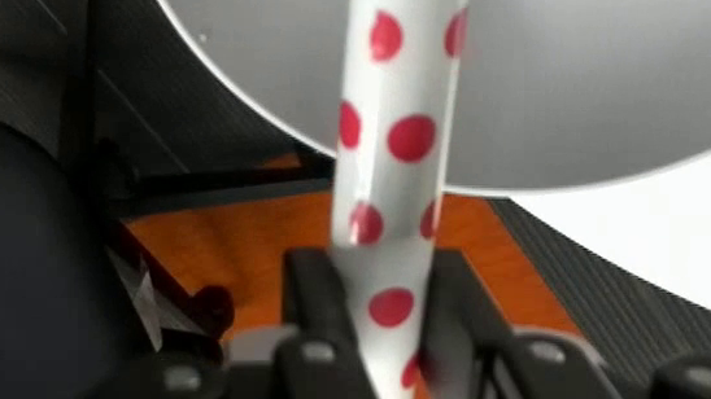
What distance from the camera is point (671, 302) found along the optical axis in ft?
4.709

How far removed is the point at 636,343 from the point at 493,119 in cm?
131.7

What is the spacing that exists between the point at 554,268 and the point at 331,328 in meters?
1.339

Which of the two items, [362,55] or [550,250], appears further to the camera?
[550,250]

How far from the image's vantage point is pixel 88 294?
0.889 m

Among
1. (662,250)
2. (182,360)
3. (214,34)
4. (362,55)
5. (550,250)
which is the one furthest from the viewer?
(550,250)

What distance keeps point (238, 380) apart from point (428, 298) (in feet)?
0.150

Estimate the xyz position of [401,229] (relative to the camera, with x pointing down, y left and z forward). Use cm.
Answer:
(0.5, -0.7, 15.4)

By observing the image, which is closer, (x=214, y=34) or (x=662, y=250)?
(x=214, y=34)

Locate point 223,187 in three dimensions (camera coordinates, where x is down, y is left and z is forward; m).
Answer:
(-0.016, 0.168, 1.204)

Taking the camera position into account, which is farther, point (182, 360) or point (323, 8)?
point (323, 8)

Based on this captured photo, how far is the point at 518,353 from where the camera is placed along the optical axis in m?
0.133

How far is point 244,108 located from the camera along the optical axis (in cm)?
130.6

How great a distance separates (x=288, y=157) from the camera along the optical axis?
134.3 cm

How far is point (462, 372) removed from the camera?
14.7cm

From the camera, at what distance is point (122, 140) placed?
55.16 inches

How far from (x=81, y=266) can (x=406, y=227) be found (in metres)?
0.766

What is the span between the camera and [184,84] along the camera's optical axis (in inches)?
51.40

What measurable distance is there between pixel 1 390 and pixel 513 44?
2.968 ft

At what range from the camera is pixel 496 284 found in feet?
4.875

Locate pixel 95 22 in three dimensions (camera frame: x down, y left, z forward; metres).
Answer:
(-0.223, 0.325, 1.162)

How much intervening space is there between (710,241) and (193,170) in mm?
1109

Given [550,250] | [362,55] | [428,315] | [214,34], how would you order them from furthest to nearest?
1. [550,250]
2. [214,34]
3. [428,315]
4. [362,55]
